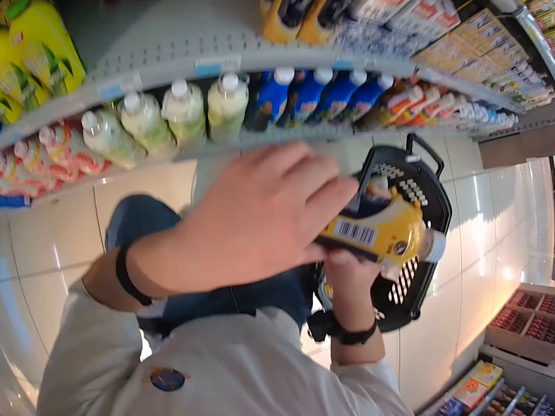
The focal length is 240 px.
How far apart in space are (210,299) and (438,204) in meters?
0.699

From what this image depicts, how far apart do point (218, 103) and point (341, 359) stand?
20.60 inches

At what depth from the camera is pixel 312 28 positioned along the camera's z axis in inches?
13.67

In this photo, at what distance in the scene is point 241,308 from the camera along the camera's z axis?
47.4 centimetres

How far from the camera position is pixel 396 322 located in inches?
23.58

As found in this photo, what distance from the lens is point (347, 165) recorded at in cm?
102.4

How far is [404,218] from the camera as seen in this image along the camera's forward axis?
183 mm

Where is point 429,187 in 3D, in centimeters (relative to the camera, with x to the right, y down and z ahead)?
(47.1, -6.6, 64.6)

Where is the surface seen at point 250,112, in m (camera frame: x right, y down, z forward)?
(-0.072, -0.249, 0.601)

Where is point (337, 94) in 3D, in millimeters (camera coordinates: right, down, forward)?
(150, -294, 563)

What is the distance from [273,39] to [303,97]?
202mm

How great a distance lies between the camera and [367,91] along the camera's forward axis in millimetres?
564

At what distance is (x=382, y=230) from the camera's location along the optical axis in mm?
181

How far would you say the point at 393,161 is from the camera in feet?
2.004

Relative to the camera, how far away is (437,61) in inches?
17.28

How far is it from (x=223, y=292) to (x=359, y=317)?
30.3 cm

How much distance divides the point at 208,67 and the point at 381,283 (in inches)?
30.43
